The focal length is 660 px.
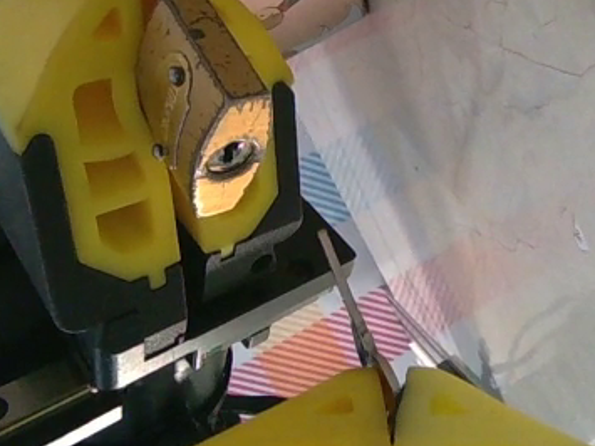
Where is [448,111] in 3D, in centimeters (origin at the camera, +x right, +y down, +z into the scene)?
(5.0, -3.7, 21.1)

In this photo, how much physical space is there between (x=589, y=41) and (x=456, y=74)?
0.245 ft

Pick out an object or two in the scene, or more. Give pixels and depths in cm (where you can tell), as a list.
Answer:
- key (354,316)
- brass padlock (208,96): 10.3 cm

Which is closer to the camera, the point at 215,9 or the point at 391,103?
the point at 215,9

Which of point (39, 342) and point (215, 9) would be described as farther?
point (39, 342)

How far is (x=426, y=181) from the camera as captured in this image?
291 mm

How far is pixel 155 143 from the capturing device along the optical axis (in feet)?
0.401

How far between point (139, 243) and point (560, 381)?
0.187m

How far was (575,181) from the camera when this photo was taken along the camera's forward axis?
14.8 cm

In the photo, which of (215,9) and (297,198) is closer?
(215,9)

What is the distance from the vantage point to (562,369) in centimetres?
24.0

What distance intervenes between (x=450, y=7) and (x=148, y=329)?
0.351 ft

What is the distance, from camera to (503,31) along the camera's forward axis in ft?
0.469

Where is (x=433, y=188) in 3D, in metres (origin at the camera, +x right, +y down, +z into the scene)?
(0.060, -0.015, 0.286)

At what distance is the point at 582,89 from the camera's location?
0.406 feet

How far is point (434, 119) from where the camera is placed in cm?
23.0

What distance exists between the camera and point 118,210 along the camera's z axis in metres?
0.129
